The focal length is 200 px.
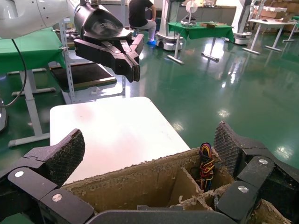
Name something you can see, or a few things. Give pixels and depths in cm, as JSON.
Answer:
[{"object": "box", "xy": [140, 185], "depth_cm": 45.0}]

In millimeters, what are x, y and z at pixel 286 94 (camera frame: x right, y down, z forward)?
(1995, -255, 3110)

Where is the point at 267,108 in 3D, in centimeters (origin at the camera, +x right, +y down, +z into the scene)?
(150.2, -3.8, 270.7)

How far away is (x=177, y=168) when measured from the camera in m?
0.479

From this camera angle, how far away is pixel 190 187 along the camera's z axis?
0.443 metres

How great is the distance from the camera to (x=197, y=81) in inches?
128.53

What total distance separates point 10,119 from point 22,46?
982 millimetres

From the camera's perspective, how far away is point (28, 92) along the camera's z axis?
150.2 centimetres

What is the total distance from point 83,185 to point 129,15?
517.0 centimetres

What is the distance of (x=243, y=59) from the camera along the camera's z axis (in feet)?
14.106

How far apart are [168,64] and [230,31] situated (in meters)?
1.357

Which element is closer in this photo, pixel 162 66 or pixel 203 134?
pixel 203 134

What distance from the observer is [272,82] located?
134.36 inches

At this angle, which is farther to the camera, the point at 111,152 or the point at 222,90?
the point at 222,90

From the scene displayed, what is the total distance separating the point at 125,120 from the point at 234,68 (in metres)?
3.405

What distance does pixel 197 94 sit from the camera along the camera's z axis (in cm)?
290.4

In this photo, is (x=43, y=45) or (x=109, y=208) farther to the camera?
(x=43, y=45)

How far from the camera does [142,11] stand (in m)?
4.693
